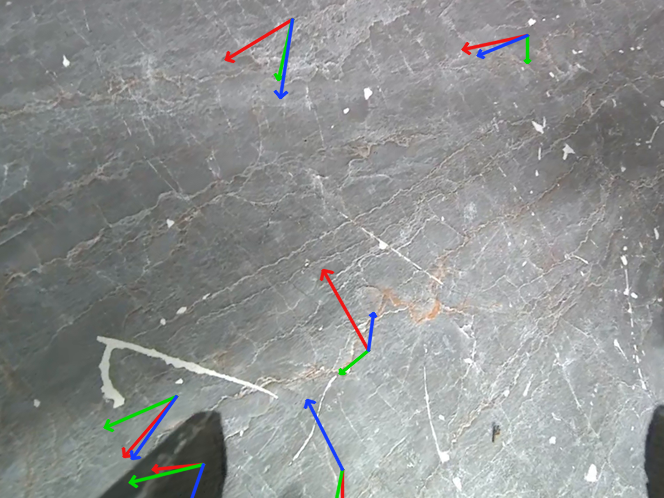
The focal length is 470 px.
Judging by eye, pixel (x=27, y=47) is 8.5 inches from the camera.
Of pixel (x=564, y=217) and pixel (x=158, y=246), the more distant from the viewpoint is pixel (x=564, y=217).
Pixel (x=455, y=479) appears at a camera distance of 8.6 inches.
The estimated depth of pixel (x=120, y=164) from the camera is 8.4 inches.
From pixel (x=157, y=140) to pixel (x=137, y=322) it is 2.8 inches.
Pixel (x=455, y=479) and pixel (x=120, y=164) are 7.6 inches apart.
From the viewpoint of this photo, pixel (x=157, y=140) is 8.6 inches away.
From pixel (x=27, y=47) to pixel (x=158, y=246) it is 3.7 inches.
